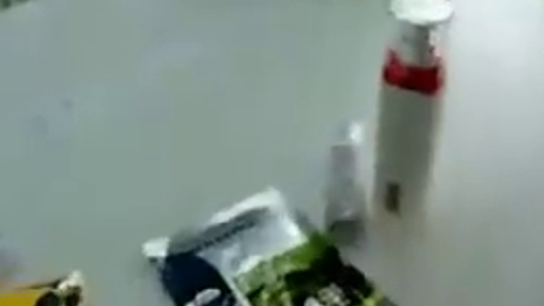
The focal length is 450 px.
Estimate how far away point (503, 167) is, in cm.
37.2
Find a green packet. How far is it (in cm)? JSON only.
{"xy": [276, 302], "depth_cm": 26.3}
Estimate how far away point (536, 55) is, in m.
0.56
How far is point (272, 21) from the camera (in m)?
0.68
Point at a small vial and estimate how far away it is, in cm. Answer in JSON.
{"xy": [347, 177], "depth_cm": 33.0}
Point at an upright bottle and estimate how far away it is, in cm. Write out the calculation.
Location: (409, 103)
Edges: (377, 100), (441, 107)
Size in pixels = √((441 − 377)² + (107 − 100)²) = 64 px
True size ≈ 4.0 cm
Depth = focal length × true size ÷ size in pixels = 450 × 4.0 ÷ 64 = 28.1 cm
